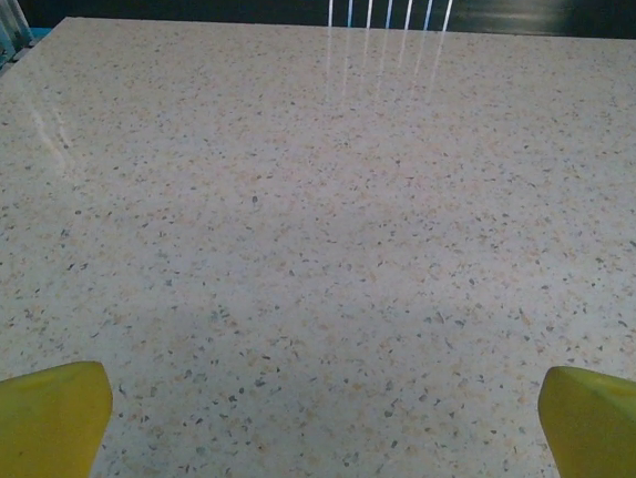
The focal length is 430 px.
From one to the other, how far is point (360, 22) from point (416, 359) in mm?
345

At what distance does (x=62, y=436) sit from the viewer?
80mm

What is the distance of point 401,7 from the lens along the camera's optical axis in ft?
1.313

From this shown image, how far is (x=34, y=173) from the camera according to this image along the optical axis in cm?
26.3

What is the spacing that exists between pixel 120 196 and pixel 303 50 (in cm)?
21.8

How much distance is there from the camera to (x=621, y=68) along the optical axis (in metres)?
0.371

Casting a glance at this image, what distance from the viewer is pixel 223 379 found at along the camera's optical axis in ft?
0.590

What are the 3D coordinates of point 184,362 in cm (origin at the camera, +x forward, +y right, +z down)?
(18.5, -5.7, 5.2)

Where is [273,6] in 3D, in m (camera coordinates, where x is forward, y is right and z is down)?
(0.405, -0.043, -0.222)

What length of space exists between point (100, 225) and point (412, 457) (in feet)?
0.634

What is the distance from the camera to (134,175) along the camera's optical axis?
0.864 ft

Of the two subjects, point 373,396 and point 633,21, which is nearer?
point 373,396

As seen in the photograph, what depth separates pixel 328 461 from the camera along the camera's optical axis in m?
0.160

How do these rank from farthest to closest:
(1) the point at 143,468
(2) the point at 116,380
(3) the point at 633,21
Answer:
1. (3) the point at 633,21
2. (2) the point at 116,380
3. (1) the point at 143,468

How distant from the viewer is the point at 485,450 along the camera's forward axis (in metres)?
0.164

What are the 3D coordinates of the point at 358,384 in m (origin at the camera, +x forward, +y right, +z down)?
(0.180, 0.017, 0.060)

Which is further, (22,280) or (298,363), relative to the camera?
(22,280)

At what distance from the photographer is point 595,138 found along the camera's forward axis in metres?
0.301

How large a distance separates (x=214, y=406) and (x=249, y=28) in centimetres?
35.9

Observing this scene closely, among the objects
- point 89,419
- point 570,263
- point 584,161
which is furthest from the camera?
point 584,161

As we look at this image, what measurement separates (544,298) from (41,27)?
0.507 meters

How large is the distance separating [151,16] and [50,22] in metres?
0.105
